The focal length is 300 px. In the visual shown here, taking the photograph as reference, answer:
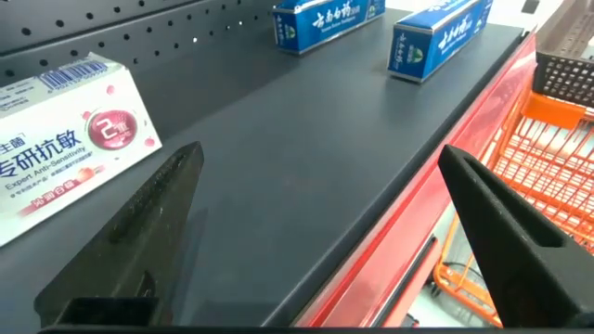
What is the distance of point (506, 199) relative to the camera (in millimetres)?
96

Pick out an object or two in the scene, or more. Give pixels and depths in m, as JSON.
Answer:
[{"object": "blue boxes", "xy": [325, 21], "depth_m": 0.338}]

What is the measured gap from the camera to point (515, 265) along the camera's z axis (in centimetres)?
8.2

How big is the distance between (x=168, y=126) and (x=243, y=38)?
18.4cm

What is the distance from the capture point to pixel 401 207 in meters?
0.174

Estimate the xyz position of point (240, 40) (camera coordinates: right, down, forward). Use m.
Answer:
(-0.066, -0.157, 0.361)

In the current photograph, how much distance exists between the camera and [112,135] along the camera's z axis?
0.188m

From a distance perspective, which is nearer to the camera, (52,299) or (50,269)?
(52,299)

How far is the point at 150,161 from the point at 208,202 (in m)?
0.064

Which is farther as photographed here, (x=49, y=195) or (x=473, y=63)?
(x=473, y=63)

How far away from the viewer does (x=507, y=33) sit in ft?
1.133

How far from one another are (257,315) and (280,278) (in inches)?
0.74

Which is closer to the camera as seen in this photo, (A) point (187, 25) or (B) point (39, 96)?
(B) point (39, 96)

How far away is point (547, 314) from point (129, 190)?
203mm

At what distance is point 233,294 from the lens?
135 mm

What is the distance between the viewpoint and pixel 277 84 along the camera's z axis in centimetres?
27.3

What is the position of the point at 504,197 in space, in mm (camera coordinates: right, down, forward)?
(67, 8, 96)

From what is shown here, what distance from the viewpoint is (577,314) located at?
6.4 centimetres
